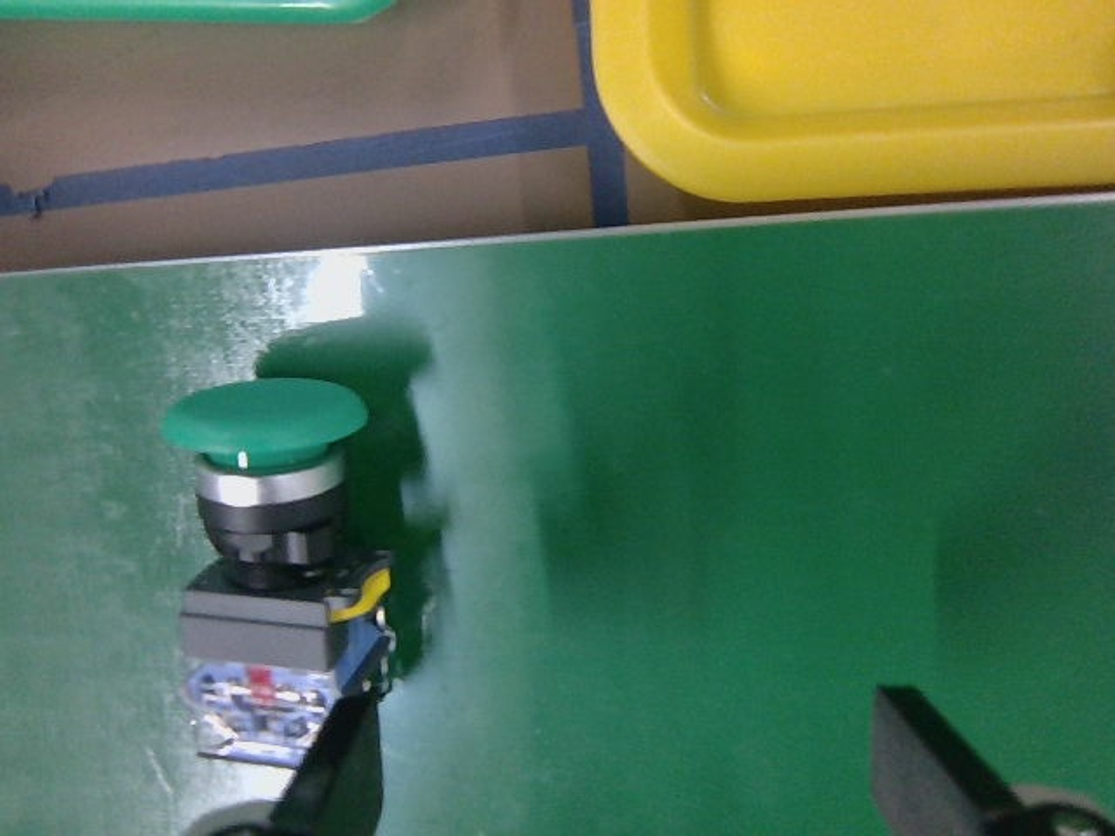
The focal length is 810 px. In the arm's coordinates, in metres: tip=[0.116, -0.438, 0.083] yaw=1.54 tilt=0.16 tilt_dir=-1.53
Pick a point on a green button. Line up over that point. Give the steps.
Green button: pixel (272, 422)
Going straight down, the gripper lands at: (627, 669)
Gap right in the picture ≈ -0.068 m
Gap up in the picture ≈ 0.058 m
Picture right, in the arm's axes = (cos(yaw), sin(yaw)) = (cos(1.54), sin(1.54)) = (0.031, 1.000)
Picture up, in the arm's axes = (-sin(yaw), cos(yaw)) = (-1.000, 0.031)
Move = gap right × picture right + gap up × picture up = -0.068 × (0.031, 1.000) + 0.058 × (-1.000, 0.031) = (-0.060, -0.066) m
New position = tip + move = (0.116, -0.438) + (-0.060, -0.066) = (0.056, -0.504) m
Length of the move = √((-0.060)² + (-0.066)²) = 0.089 m
Lined up already (within 0.02 m)? 0.089 ≥ 0.02, so no
